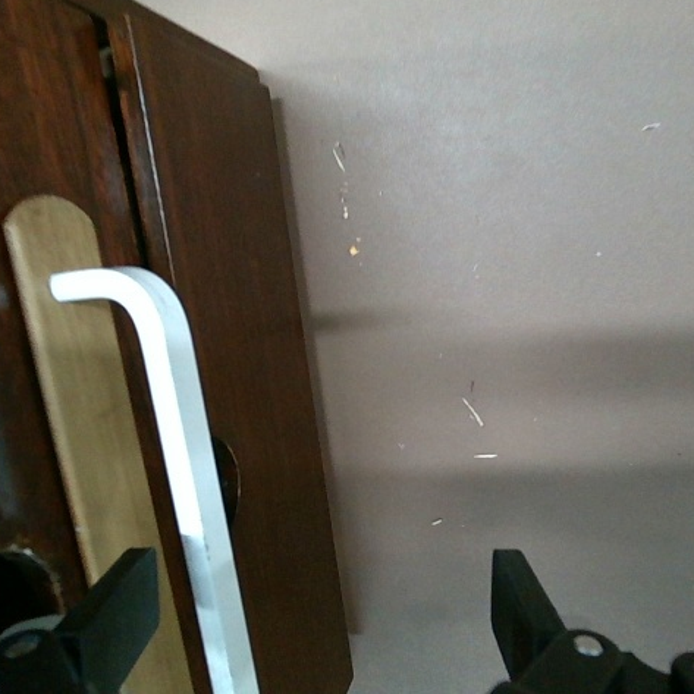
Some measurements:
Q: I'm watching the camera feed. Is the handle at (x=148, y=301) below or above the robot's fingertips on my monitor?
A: In the frame, the handle at (x=148, y=301) is above the robot's fingertips.
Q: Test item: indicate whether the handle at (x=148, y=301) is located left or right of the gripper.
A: Confirmed: left.
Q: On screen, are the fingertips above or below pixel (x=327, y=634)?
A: The fingertips appear above pixel (x=327, y=634) in the photo.
